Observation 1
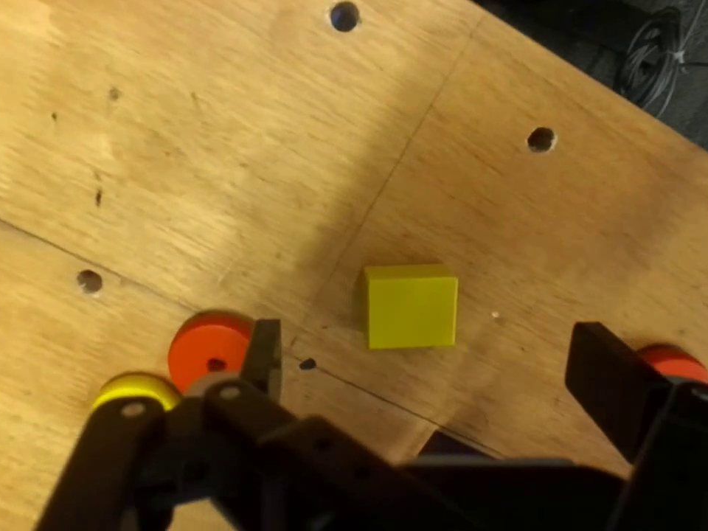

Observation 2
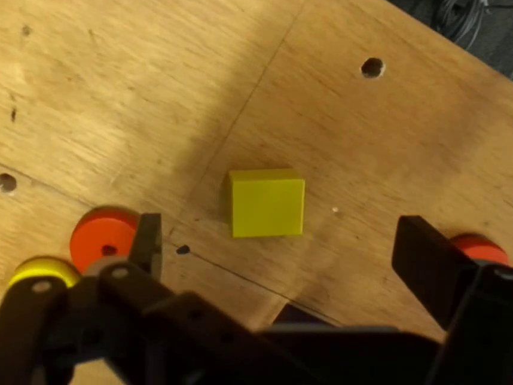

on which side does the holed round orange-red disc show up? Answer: Left.
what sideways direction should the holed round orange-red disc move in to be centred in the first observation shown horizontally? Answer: Right.
